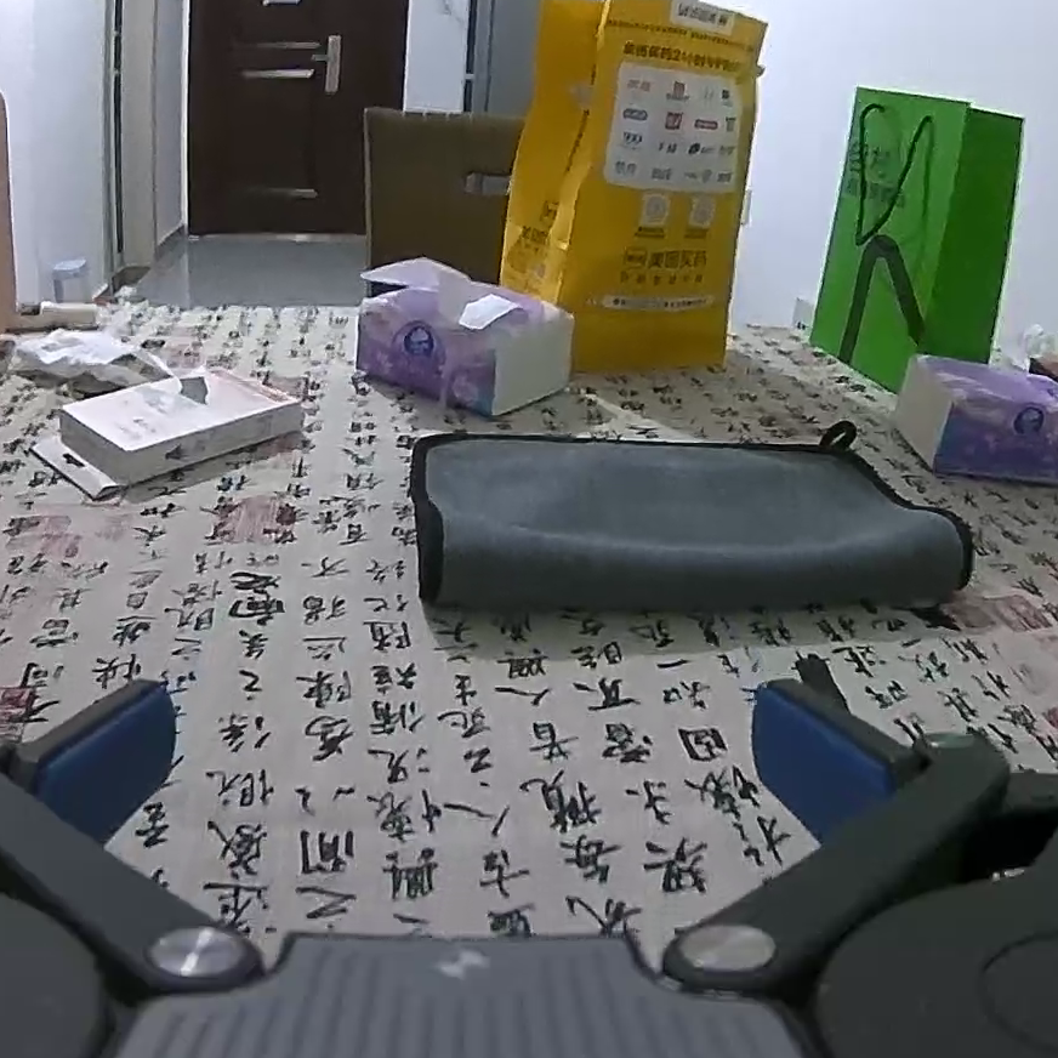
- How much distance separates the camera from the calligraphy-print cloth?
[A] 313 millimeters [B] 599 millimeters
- [A]
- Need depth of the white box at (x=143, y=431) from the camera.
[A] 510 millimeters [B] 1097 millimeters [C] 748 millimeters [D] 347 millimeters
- [A]
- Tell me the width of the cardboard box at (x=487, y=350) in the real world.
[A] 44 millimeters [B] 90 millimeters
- [B]
